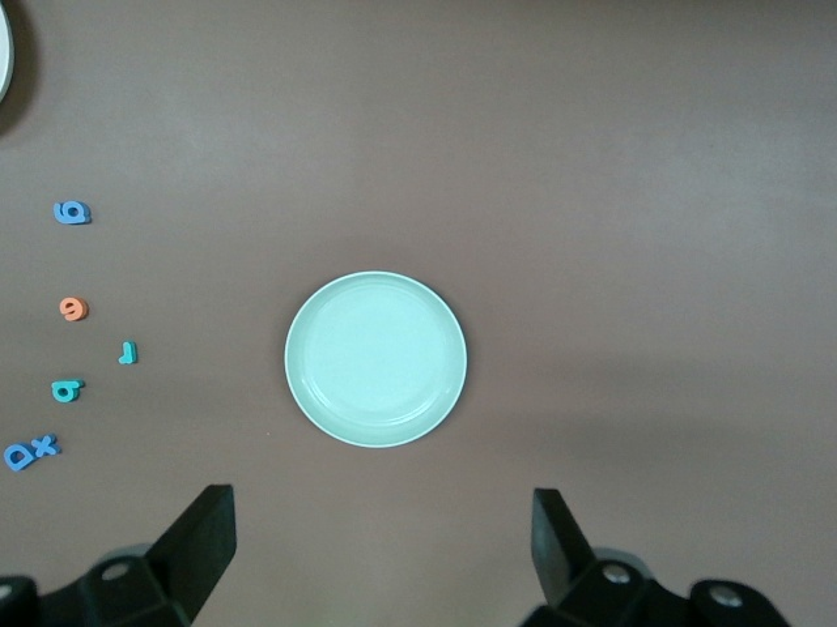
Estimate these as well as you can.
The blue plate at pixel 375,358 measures 20 cm across.
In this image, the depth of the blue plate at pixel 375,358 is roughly 57 cm.
